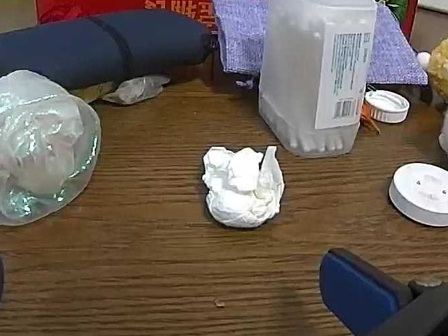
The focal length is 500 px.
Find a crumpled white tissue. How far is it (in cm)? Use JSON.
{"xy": [244, 188], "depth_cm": 20.4}
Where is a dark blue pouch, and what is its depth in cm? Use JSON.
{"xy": [93, 47], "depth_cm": 28.3}
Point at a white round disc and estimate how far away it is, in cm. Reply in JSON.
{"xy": [429, 194], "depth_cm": 21.3}
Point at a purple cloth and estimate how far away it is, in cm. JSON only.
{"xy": [240, 31], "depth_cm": 32.1}
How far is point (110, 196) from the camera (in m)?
0.23
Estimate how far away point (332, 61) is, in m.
0.23
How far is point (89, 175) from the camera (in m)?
0.22
